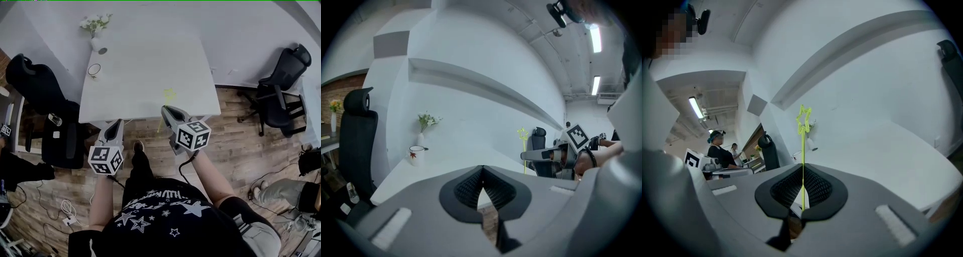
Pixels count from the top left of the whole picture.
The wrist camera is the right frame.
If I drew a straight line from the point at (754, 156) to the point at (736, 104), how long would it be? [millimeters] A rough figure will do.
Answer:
About 2126 mm
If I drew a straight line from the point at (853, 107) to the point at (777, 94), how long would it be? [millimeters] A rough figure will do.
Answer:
About 768 mm
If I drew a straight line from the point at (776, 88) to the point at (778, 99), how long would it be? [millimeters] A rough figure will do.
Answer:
About 177 mm
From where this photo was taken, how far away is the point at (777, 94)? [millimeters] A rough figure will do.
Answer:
About 792 mm
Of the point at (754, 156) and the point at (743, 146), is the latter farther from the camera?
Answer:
Yes
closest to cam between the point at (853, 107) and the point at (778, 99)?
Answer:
The point at (853, 107)
